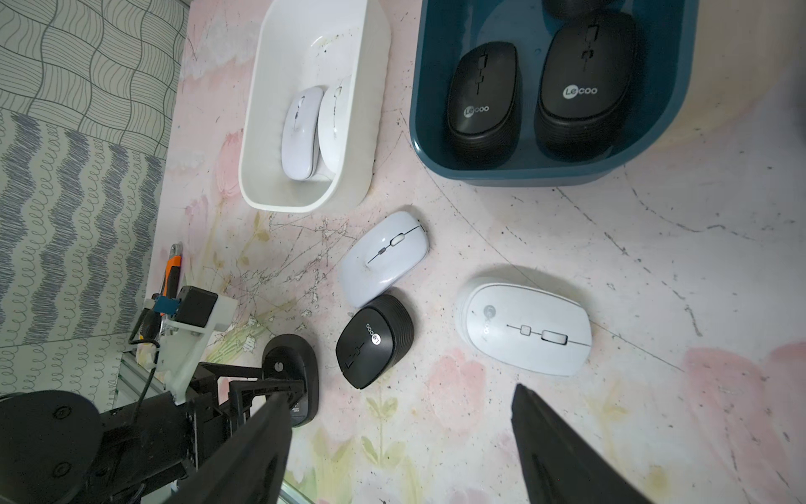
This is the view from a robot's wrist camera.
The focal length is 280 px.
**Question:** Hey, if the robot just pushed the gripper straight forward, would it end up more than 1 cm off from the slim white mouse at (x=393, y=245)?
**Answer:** yes

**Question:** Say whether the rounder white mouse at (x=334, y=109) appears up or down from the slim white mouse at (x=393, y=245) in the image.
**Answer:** up

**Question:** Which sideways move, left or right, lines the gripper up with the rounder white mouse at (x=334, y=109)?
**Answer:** left

